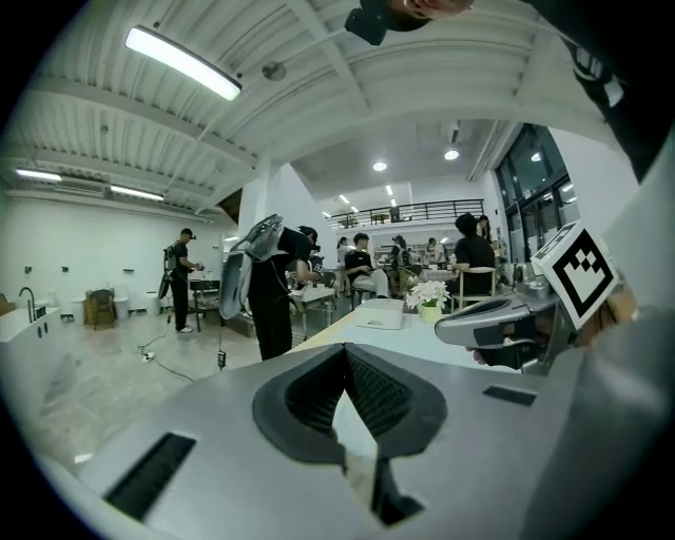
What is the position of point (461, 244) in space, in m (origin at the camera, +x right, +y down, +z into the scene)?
(1.163, -0.222, 1.326)

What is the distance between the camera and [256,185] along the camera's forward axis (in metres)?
2.37

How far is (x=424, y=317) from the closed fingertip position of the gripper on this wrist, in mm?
720

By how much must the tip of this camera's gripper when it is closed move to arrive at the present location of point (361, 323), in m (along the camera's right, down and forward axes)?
(0.079, 0.198, 0.573)

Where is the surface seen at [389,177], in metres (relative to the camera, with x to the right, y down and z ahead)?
(2.215, -4.121, 6.613)

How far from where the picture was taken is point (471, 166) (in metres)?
4.89

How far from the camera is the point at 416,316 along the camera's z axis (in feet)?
2.55

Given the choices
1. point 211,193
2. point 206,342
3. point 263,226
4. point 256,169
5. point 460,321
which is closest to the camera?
point 460,321

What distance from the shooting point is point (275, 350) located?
1.06 metres

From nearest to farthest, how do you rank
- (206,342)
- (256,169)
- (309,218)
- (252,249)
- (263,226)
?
(252,249)
(263,226)
(206,342)
(256,169)
(309,218)

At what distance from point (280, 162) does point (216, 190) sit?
1848mm

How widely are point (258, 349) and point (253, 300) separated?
114.0cm

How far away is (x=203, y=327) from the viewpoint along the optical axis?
219.7 centimetres

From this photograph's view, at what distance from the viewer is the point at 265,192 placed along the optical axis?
1929mm

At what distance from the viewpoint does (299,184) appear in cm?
382.7

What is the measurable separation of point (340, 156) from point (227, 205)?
473.2 centimetres

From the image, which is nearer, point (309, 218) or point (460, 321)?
point (460, 321)

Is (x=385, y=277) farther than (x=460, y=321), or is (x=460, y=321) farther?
(x=385, y=277)

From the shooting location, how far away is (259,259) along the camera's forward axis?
38.70 inches

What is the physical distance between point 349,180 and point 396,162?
2.32m

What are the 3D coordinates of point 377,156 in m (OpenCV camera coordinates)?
(1.415, -4.419, 5.541)

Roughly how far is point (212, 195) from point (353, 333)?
4.00 metres

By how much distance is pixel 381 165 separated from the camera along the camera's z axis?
5.50 metres

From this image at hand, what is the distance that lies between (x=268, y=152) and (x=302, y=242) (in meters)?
1.89

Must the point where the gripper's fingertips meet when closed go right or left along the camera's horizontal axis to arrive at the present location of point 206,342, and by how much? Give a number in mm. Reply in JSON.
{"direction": "left", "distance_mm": 1916}

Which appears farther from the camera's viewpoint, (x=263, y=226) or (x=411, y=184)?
(x=411, y=184)

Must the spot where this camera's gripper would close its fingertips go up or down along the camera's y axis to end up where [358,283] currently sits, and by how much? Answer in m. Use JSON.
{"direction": "down", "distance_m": 0.179}
